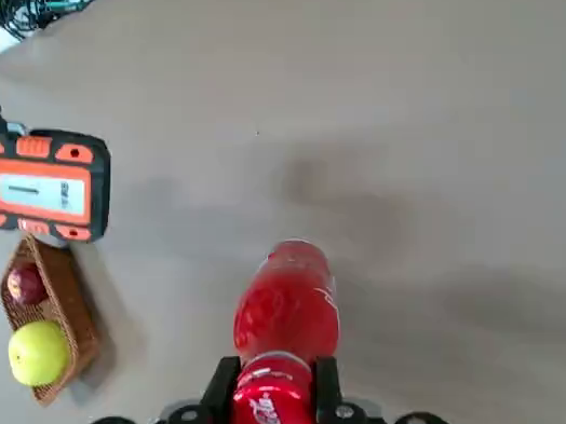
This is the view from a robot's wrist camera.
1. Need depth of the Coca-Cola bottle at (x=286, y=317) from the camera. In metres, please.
0.169
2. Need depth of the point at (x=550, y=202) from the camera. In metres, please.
0.347
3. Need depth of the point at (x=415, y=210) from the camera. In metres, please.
0.417
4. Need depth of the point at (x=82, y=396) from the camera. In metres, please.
0.780
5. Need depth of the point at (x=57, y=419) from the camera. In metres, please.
0.831
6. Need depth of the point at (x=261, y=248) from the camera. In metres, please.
0.535
